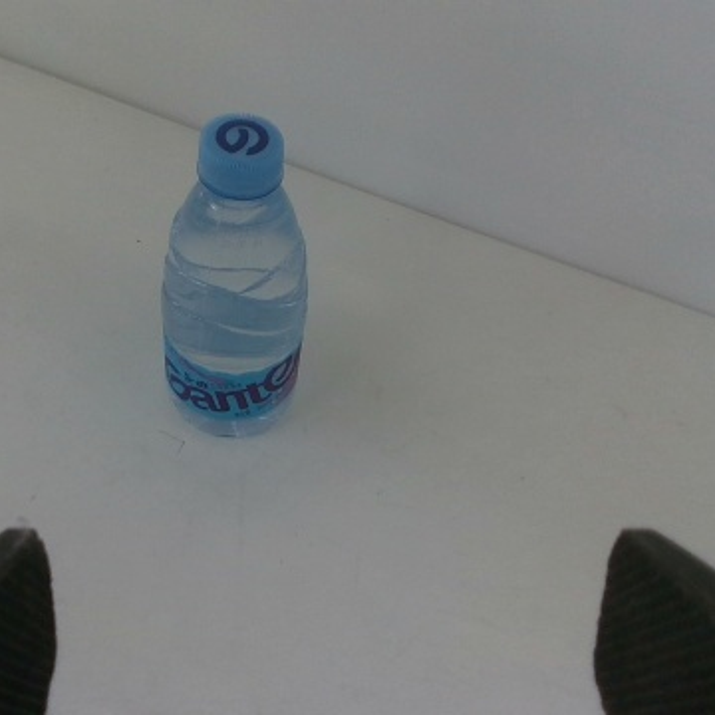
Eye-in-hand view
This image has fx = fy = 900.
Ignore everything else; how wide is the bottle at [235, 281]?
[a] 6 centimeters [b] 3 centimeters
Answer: [a] 6 centimeters
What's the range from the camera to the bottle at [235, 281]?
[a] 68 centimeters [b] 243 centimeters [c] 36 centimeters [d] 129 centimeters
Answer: [c] 36 centimeters
